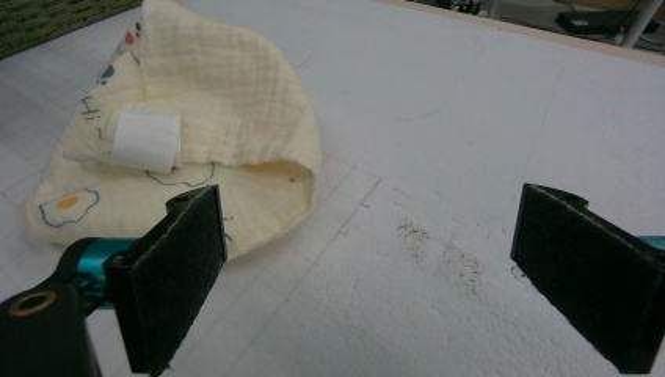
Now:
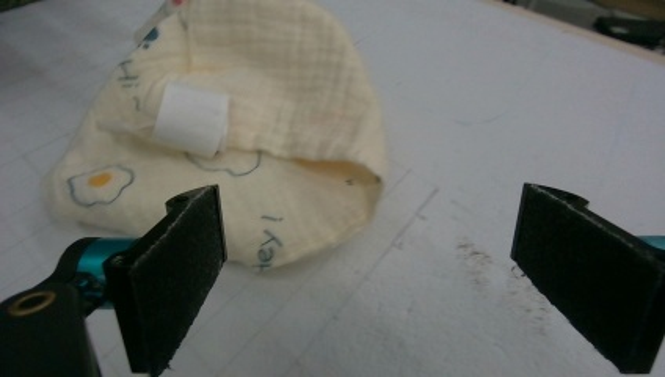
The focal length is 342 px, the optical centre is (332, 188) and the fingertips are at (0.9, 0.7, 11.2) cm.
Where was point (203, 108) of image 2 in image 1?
[157, 129]
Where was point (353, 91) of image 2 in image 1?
[289, 101]
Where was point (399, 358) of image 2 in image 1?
[345, 329]
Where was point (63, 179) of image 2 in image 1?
[35, 206]
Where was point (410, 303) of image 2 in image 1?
[355, 281]
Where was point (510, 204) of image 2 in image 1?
[446, 187]
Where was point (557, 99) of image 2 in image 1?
[491, 91]
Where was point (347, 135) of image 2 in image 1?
[283, 139]
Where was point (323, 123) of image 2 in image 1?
[265, 131]
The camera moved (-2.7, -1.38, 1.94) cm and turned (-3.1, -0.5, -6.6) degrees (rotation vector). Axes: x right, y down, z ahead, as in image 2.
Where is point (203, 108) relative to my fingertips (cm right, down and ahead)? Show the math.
Match in image 1: (157, 129)
Lens distortion: small
Corrected for the turn = (157, 129) rotated by (3.1, 0.5, 6.6) degrees = (168, 90)
Shift in x = 168 - 203 = -35 px
Pixels from centre = 168 - 332 = -164 px
Depth = (focal length * move right - pixels from centre * move ahead) / shift = (342 * (-2.7) - (-164) * 1.94) / (-35) = (-923.4 - (-318.16)) / (-35) = -605.24 / (-35) = 17.3 cm
Right of the camera = (x - centre x) * depth / focal length = (203 - 332) * 17.3 / 342 = -6.5 cm
Down from the camera = (y - centre y) * depth / focal length = (108 - 188) * 17.3 / 342 = -4.0 cm
Offset = (right, down, depth) - fingertips = (-6.5, -4.0, 17.3) - (0.9, 0.7, 11.2) = (-7.4, -4.7, 6.1) cm
Would closing now pinch that exact spot? no
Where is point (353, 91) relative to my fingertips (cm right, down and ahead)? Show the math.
Match in image 1: (289, 101)
Lens distortion: small
Corrected for the turn = (289, 101) rotated by (3.1, 0.5, 6.6) degrees = (303, 77)
Shift in x = 303 - 353 = -50 px
Pixels from centre = 303 - 332 = -29 px
Depth = (focal length * move right - pixels from centre * move ahead) / shift = (342 * (-2.7) - (-29) * 1.94) / (-50) = (-923.4 - (-56.26)) / (-50) = -867.14 / (-50) = 17.3 cm
Right of the camera = (x - centre x) * depth / focal length = (353 - 332) * 17.3 / 342 = 1.1 cm
Down from the camera = (y - centre y) * depth / focal length = (91 - 188) * 17.3 / 342 = -4.9 cm
Offset = (right, down, depth) - fingertips = (1.1, -4.9, 17.3) - (0.9, 0.7, 11.2) = (0.2, -5.6, 6.1) cm
Would closing now pinch that exact spot? no
